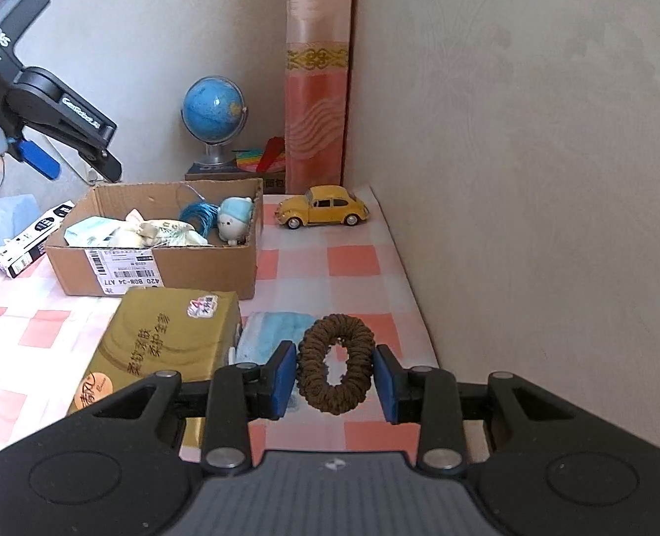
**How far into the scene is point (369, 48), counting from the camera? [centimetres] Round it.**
58 cm.

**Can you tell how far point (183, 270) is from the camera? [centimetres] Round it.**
32 cm.

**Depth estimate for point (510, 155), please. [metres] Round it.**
0.19 m.

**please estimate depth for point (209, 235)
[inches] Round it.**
17 in.

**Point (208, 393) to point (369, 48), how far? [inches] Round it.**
26 in.

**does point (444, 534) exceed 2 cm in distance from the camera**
Yes.

